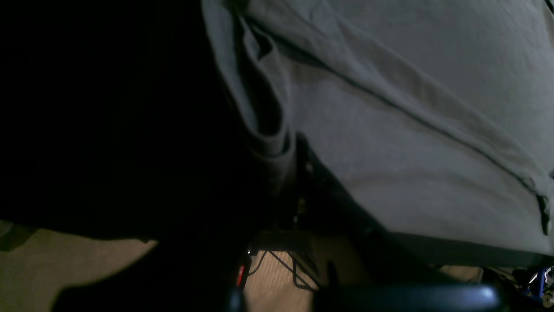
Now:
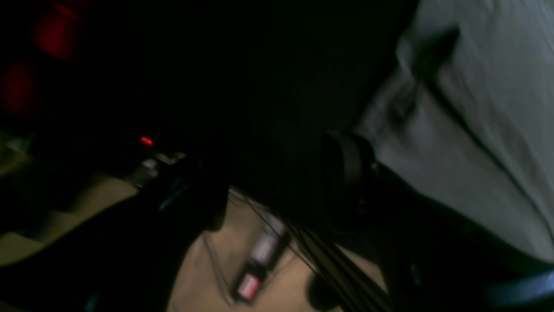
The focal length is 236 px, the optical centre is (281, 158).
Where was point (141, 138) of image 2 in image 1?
moved
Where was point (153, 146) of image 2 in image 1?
moved
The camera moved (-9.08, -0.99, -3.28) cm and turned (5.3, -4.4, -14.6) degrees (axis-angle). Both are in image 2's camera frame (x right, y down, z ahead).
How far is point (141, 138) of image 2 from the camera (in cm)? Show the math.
Same point in image 1: it moved, so can't triangulate
Depth by eye ≈ 10.9 cm
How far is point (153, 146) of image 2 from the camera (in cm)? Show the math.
Same point in image 1: it moved, so can't triangulate
Depth by eye ≈ 11.1 cm
